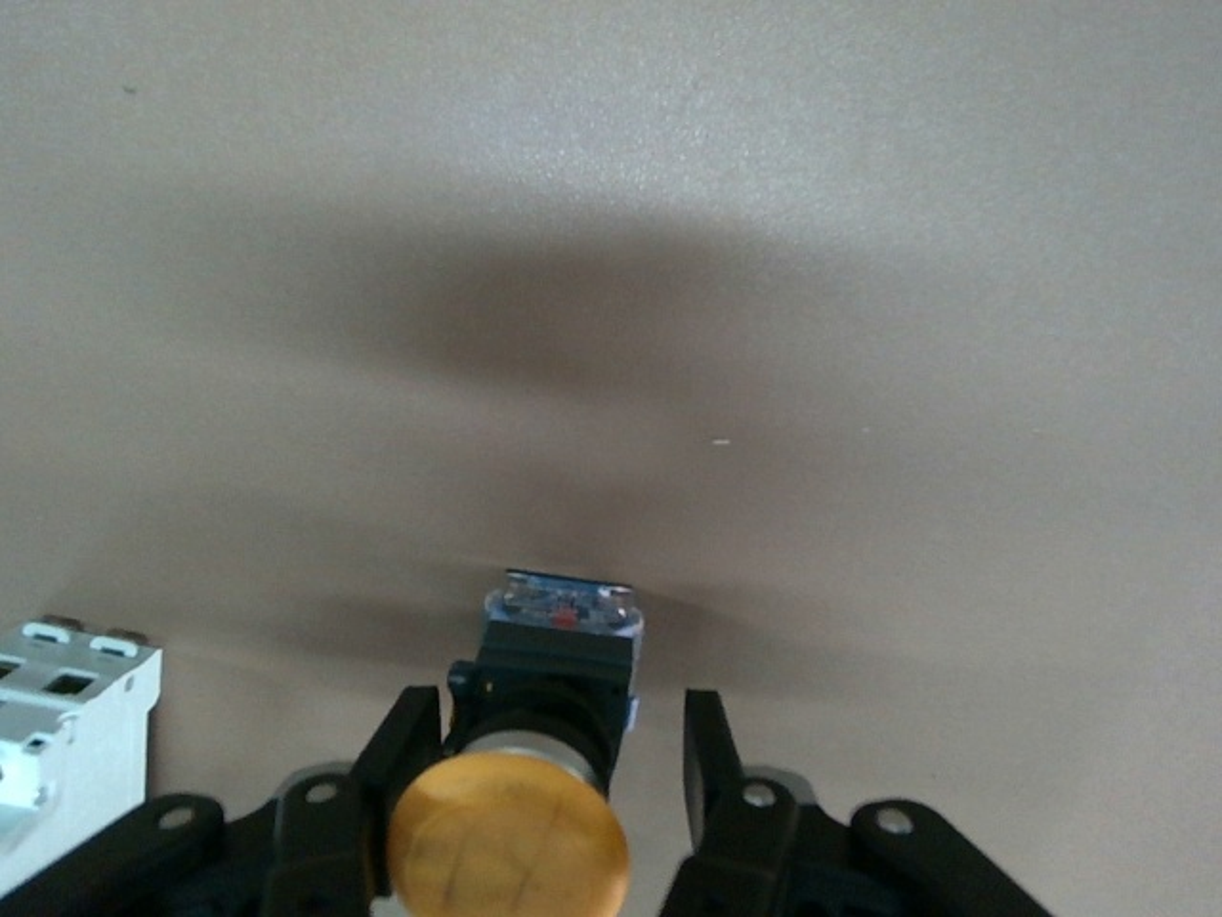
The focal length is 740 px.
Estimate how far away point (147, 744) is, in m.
0.20
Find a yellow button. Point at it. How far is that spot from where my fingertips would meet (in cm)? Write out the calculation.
Where the fingertips would meet: at (567, 730), depth ≈ 16.4 cm
Yellow button: at (508, 843), depth ≈ 11.0 cm
Forward = object depth - fingertip depth = 11.0 - 16.4 = -5.4 cm
Right of the fingertips ≈ -0.5 cm
Down from the fingertips ≈ -0.2 cm
Distance = √(forward² + right² + down²) = √((-5.4)² + (-0.5)² + (-0.2)²) = 5.4 cm
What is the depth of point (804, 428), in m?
0.17
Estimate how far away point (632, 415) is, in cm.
17.3
